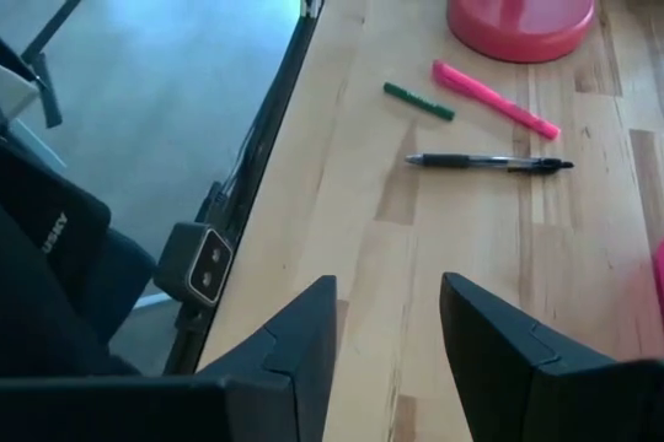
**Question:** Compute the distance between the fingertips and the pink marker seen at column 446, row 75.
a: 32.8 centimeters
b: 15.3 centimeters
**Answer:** a

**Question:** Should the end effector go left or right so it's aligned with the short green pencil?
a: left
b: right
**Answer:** b

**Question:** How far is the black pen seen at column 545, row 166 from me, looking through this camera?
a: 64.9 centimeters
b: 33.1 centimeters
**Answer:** b

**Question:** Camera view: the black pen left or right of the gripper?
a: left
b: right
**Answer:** b

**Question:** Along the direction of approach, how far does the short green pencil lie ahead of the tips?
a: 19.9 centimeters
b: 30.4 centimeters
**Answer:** b

